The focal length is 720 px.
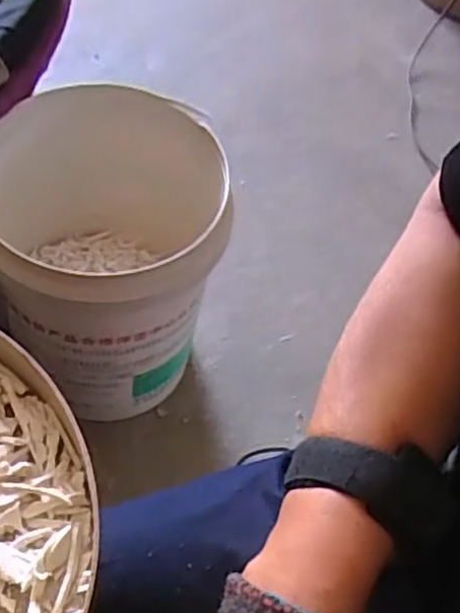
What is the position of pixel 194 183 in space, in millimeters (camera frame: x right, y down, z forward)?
(-51, -157, 991)

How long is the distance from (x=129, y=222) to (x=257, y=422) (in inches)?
13.19

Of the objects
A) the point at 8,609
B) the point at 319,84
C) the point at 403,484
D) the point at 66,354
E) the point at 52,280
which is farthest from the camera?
the point at 319,84

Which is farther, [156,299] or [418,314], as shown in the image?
[156,299]

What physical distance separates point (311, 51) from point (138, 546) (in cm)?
119.0

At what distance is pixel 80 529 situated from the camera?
0.358m

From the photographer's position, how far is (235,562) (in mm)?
394

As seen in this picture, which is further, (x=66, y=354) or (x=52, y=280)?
(x=66, y=354)

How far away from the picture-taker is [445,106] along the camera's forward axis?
1378 millimetres

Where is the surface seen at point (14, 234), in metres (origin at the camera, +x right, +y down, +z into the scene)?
(-0.294, -0.094, 0.974)

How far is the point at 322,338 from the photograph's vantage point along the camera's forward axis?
1.113 m

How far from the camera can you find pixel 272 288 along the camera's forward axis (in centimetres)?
117.2

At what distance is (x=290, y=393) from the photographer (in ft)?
3.483

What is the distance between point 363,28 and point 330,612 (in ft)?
4.448

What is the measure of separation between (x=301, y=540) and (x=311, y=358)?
817 mm

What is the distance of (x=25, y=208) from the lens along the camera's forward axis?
947mm

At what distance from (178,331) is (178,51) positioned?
2.248 ft

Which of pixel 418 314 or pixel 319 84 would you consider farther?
pixel 319 84

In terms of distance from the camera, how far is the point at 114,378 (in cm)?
89.6

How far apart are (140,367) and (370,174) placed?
2.068ft

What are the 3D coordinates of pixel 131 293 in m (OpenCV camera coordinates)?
(-0.103, -0.011, 0.746)

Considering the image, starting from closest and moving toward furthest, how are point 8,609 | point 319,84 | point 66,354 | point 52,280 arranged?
point 8,609 → point 52,280 → point 66,354 → point 319,84

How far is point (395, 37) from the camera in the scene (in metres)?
1.447
